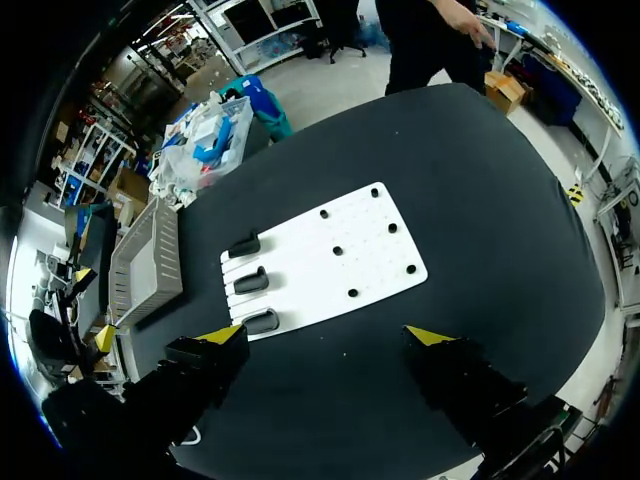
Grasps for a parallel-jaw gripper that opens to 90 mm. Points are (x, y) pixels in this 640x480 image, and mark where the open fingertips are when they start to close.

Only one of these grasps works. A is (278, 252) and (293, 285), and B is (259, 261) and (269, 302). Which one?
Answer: B

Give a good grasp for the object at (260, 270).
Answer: [[254, 269], [261, 299]]

